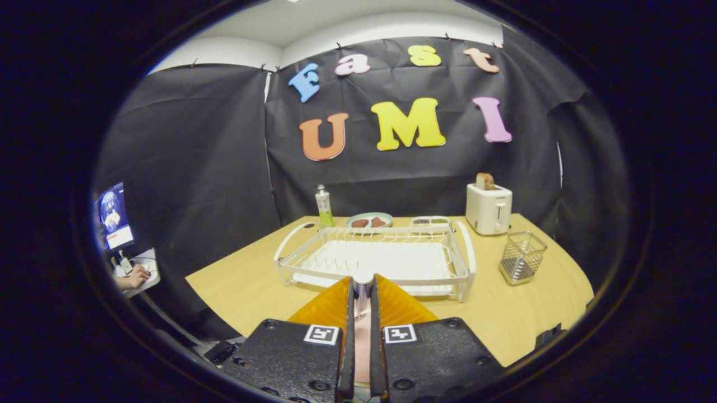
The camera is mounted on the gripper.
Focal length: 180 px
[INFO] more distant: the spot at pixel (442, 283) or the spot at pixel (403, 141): the spot at pixel (403, 141)
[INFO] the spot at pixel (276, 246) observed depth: 607mm
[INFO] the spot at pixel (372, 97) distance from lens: 836mm
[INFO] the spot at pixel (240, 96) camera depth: 674mm
